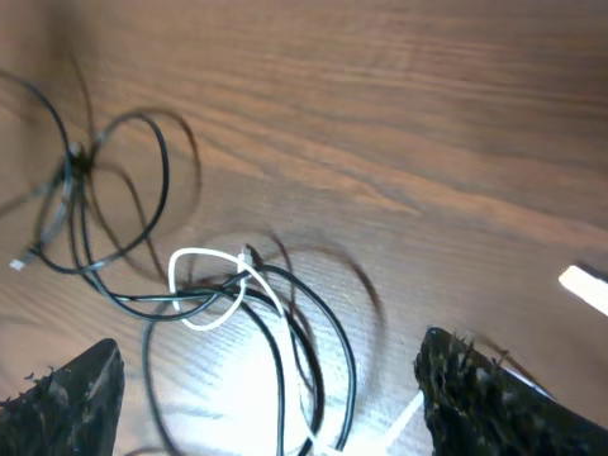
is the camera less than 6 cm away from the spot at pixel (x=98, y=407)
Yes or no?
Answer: no
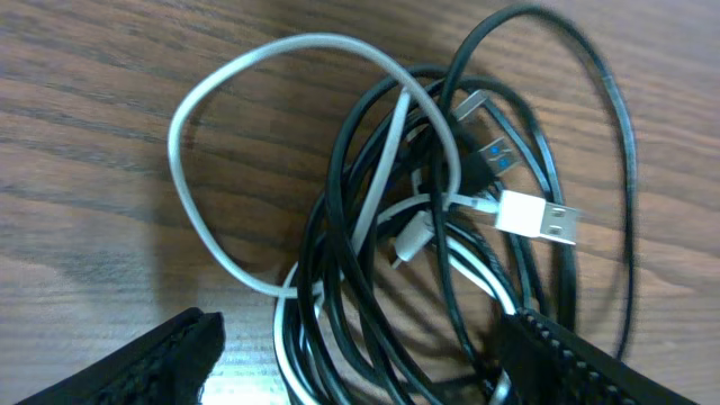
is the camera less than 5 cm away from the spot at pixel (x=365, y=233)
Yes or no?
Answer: no
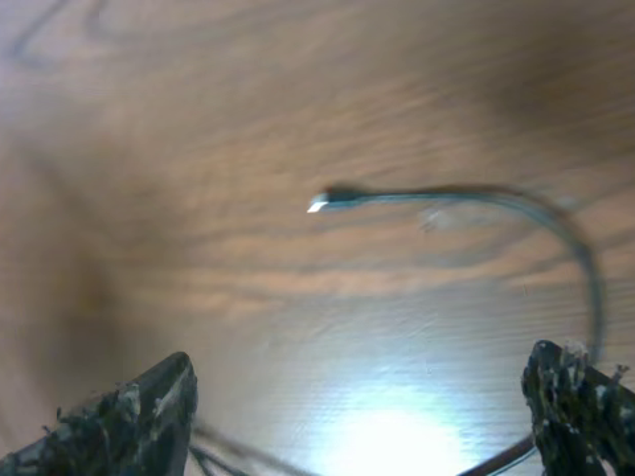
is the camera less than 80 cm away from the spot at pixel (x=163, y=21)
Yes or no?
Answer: yes
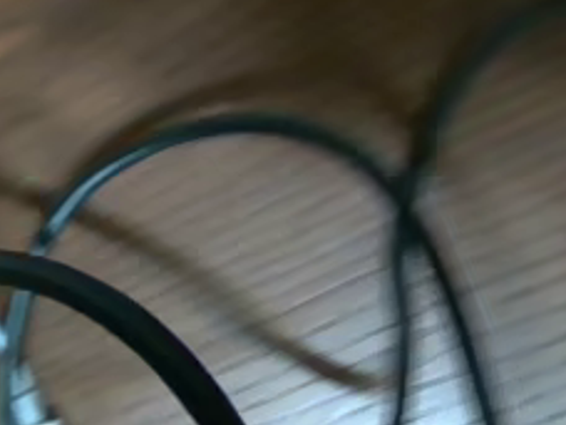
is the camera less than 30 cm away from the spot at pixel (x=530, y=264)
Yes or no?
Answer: yes
